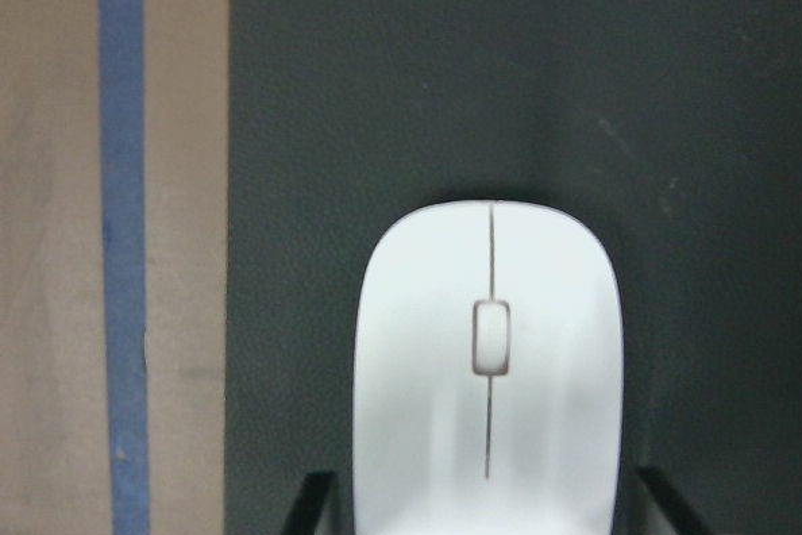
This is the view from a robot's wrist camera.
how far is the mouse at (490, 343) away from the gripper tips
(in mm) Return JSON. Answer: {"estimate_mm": 51}
